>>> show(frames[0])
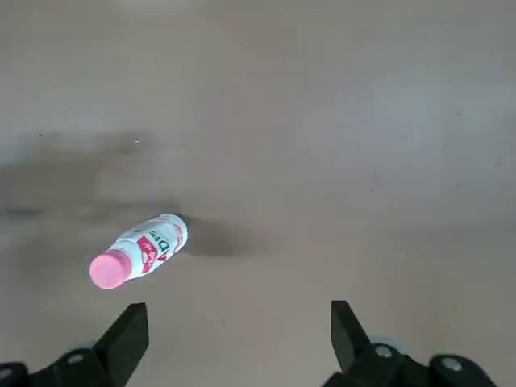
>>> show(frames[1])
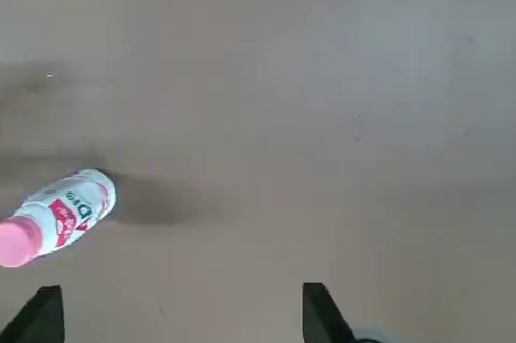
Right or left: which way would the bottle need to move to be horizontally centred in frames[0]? right
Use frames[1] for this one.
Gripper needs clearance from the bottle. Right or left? right
